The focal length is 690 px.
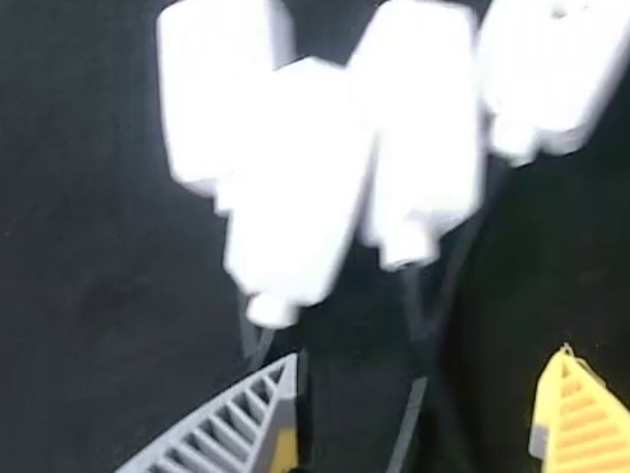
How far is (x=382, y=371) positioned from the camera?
16.0 cm

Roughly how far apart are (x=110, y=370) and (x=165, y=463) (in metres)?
0.091

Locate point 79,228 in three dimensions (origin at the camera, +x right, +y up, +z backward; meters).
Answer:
(-0.067, 0.002, -0.202)

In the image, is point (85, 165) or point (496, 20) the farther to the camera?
point (85, 165)

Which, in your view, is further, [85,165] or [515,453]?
[85,165]

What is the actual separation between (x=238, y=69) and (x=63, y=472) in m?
0.112

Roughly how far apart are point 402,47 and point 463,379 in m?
0.074

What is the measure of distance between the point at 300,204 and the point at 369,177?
0.016 m

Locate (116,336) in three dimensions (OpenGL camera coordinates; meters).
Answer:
(-0.053, -0.027, -0.186)

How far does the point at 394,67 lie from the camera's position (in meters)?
0.151

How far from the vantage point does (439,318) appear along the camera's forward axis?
15.8cm

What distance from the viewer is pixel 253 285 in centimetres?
15.2

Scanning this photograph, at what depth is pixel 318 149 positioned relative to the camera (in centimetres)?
15.0

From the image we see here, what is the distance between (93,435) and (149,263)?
0.154ft

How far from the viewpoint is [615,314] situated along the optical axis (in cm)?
14.8

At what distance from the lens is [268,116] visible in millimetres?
154

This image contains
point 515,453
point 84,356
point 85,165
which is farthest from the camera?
point 85,165

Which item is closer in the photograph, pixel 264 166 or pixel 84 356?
pixel 264 166

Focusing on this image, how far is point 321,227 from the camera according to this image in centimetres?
14.9

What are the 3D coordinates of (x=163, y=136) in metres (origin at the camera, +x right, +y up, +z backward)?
(-0.044, 0.029, -0.203)

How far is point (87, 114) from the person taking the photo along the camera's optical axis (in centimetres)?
21.5

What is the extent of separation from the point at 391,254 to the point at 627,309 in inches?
2.05

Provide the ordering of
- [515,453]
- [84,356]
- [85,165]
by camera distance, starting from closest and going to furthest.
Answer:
[515,453], [84,356], [85,165]
